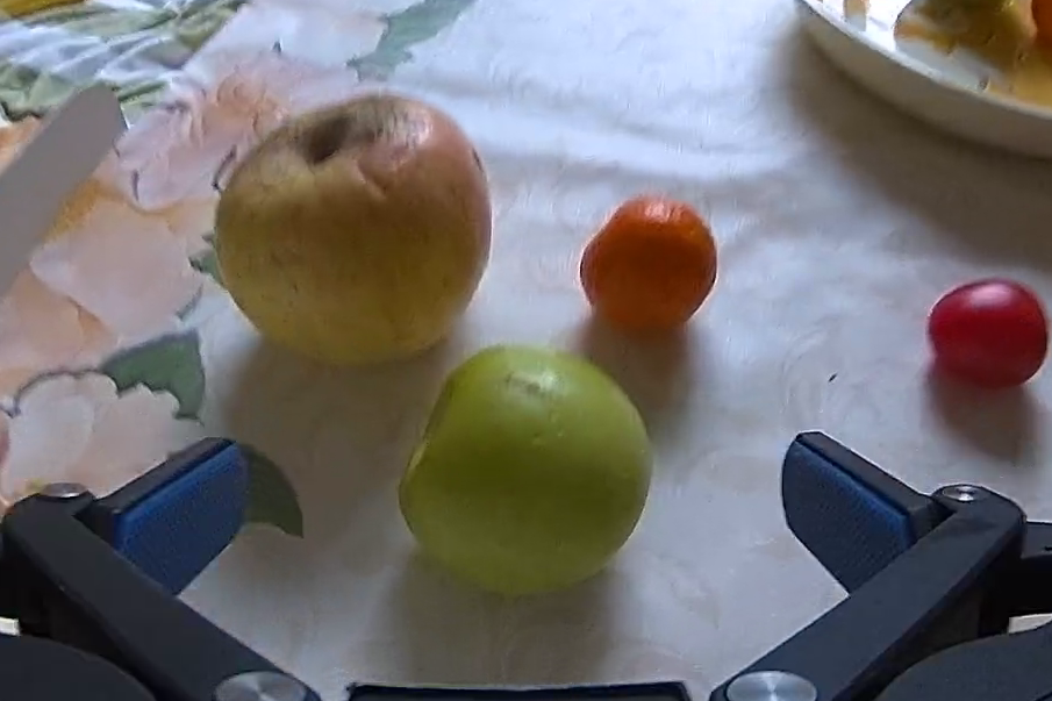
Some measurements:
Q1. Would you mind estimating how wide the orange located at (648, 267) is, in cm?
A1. Probably around 3.2 cm.

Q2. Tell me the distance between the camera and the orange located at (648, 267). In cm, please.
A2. It's roughly 21.3 cm from the lens.

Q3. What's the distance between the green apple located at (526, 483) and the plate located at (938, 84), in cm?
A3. Close to 19.5 cm.

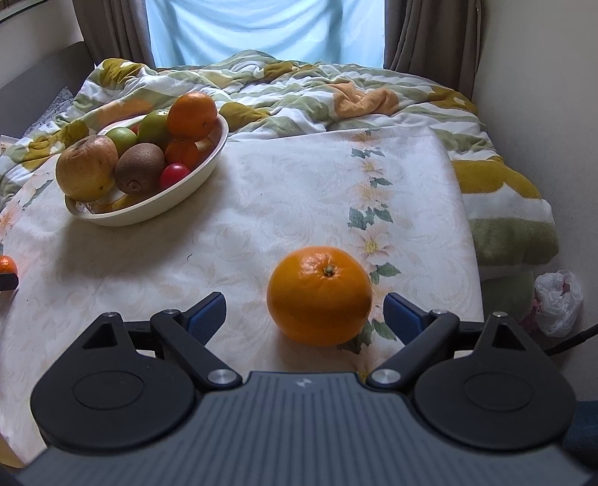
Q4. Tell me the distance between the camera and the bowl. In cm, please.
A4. It's roughly 19.9 cm from the lens.

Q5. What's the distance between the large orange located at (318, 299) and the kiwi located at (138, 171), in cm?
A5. Close to 20.0 cm.

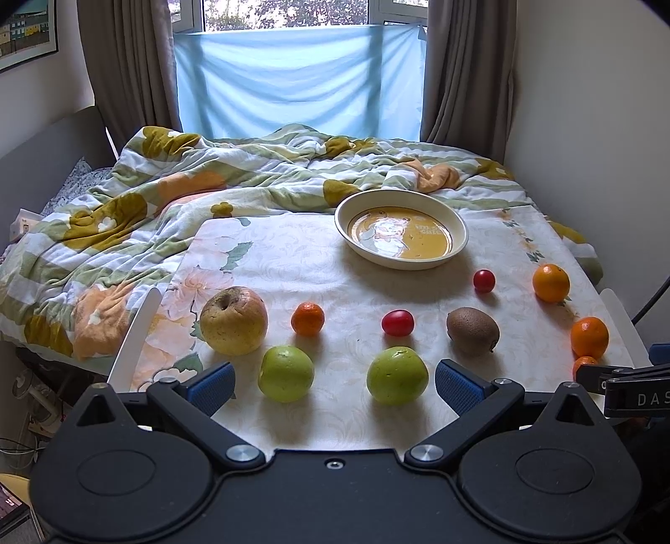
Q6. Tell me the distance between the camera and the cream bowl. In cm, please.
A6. It's roughly 49.5 cm from the lens.

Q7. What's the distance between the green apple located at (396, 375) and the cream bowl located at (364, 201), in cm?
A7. Close to 32.7 cm.

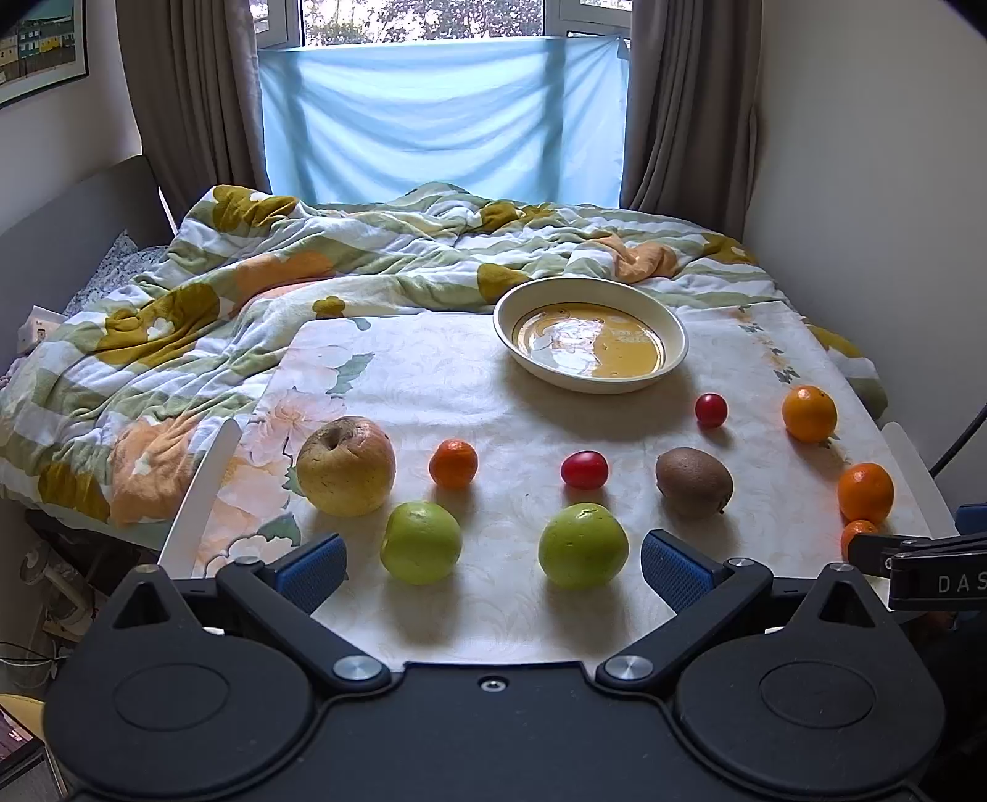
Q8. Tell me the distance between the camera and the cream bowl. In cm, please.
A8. It's roughly 49.5 cm from the lens.

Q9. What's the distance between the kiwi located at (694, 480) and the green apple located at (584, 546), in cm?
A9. Close to 10.2 cm.

